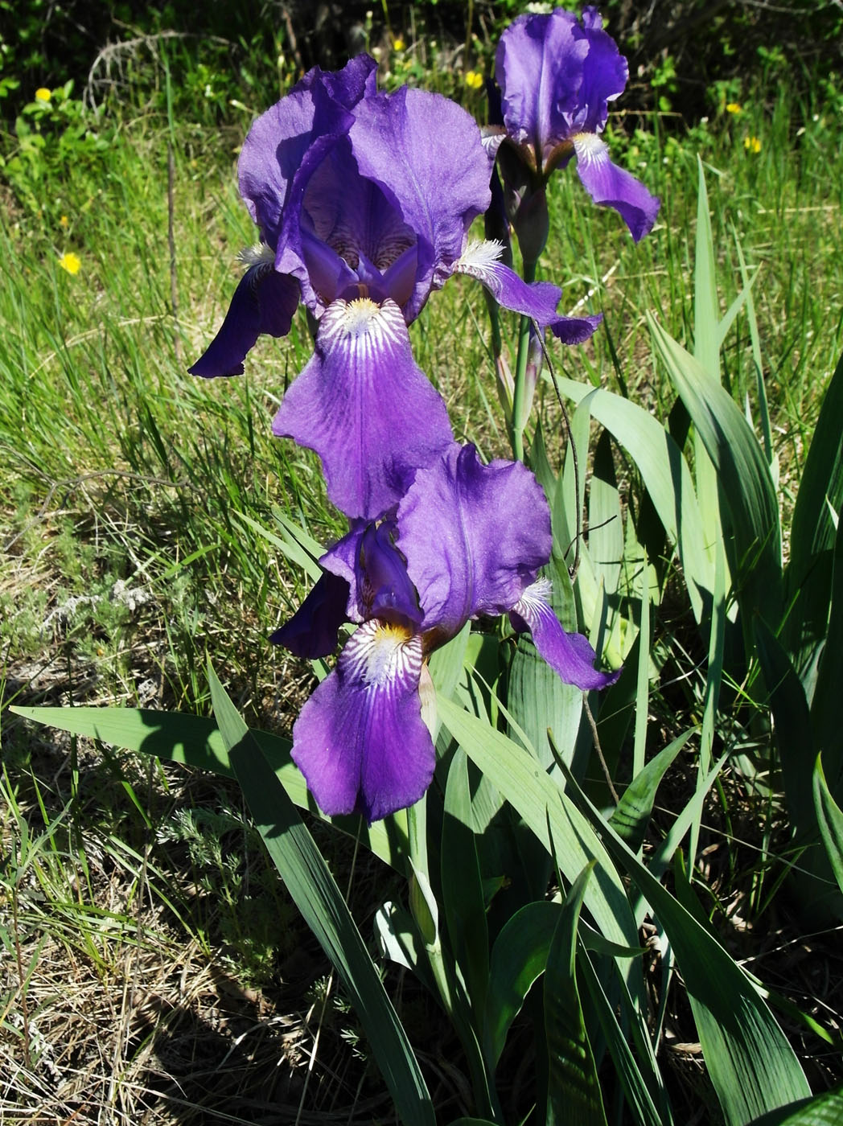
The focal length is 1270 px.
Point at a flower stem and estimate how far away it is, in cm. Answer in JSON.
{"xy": [522, 374], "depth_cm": 49.9}
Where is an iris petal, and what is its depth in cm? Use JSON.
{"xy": [425, 174], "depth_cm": 37.9}
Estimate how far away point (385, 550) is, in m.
0.39
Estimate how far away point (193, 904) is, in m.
0.53
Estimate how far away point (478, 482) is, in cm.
38.3
